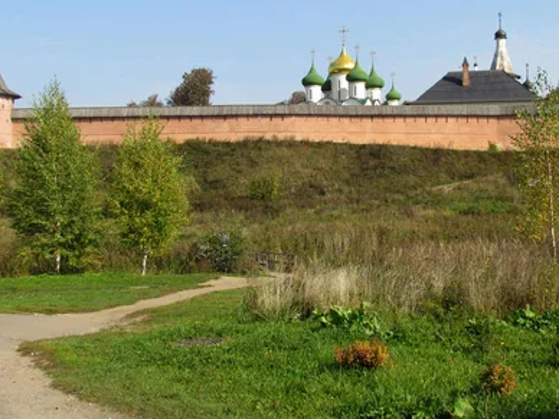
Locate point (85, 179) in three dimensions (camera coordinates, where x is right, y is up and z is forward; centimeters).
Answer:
(-536, 85, 2159)

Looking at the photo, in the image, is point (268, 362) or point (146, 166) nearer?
point (268, 362)

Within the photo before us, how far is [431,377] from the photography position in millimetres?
6174

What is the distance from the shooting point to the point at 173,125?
138ft

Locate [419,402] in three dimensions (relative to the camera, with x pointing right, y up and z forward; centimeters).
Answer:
(102, -139, 557)

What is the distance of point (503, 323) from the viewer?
8.29 meters

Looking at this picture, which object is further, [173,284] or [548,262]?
[173,284]

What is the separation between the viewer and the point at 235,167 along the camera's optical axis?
126 ft

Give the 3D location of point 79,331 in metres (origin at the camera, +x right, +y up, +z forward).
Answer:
(-2.67, -1.64, 10.52)

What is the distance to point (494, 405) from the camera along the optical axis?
5.31 metres

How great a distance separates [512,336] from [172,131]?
3566 cm

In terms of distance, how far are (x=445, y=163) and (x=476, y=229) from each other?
14.1m

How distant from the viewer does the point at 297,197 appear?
116ft

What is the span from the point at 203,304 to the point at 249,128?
1151 inches

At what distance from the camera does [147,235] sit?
2114 cm

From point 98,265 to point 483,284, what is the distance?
1442cm

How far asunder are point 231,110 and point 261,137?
2.41m

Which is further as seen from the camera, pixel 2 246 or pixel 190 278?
pixel 2 246

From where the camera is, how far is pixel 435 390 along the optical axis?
5.79 meters

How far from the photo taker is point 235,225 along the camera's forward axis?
85.8 feet

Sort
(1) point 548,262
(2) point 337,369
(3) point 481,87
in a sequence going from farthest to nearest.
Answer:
(3) point 481,87
(1) point 548,262
(2) point 337,369

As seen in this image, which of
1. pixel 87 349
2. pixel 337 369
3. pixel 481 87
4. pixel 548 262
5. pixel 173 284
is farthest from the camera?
pixel 481 87

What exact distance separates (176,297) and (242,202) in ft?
64.1
